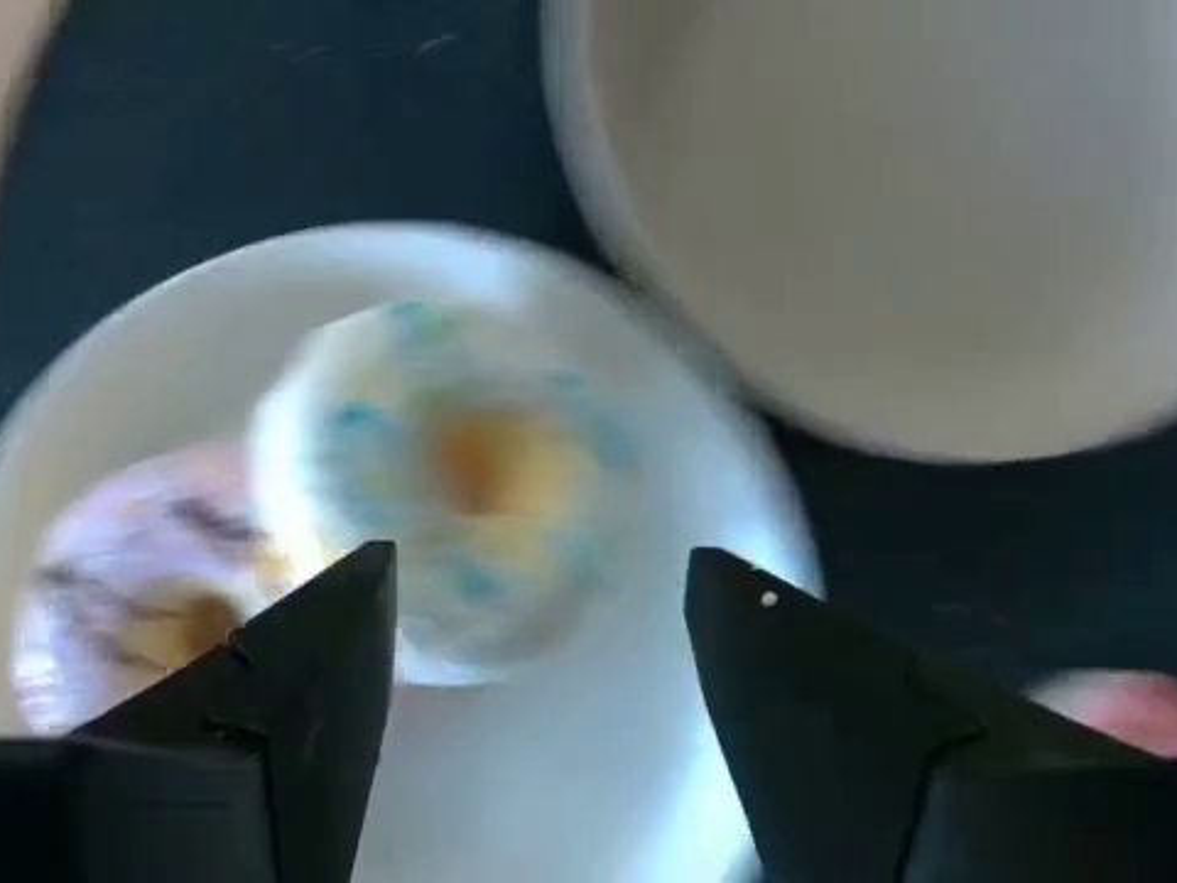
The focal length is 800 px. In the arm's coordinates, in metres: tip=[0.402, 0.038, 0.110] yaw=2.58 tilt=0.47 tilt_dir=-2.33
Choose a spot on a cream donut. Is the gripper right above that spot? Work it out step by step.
Cream donut: at (440, 442)
Where the gripper would land: (516, 573)
Error right in the image ≈ -0.015 m
Error up in the image ≈ 0.026 m
Image right, in the arm's axes = (cos(yaw), sin(yaw)) = (cos(2.58), sin(2.58)) = (-0.846, 0.533)
Image up, in the arm's axes = (-sin(yaw), cos(yaw)) = (-0.533, -0.846)
Move = error right × image right + error up × image up = -0.015 × (-0.846, 0.533) + 0.026 × (-0.533, -0.846) = (-0.001, -0.030) m
Target = tip + move = (0.402, 0.038) + (-0.001, -0.030) = (0.401, 0.008) m
Length of the move = √((-0.001)² + (-0.030)²) = 0.030 m
Lined up (within 0.02 m)? 0.030 ≥ 0.02, so no
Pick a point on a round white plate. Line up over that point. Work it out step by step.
Round white plate: at (555, 781)
Where the gripper would land: (516, 573)
Error right in the image ≈ 0.017 m
Error up in the image ≈ -0.055 m
Image right, in the arm's axes = (cos(yaw), sin(yaw)) = (cos(2.58), sin(2.58)) = (-0.846, 0.533)
Image up, in the arm's axes = (-sin(yaw), cos(yaw)) = (-0.533, -0.846)
Move = error right × image right + error up × image up = 0.017 × (-0.846, 0.533) + (-0.055) × (-0.533, -0.846) = (0.015, 0.056) m
Target = tip + move = (0.402, 0.038) + (0.015, 0.056) = (0.417, 0.094) m
Length of the move = √(0.015² + 0.056²) = 0.058 m
Lined up before moving (within 0.02 m)? 0.058 ≥ 0.02, so no
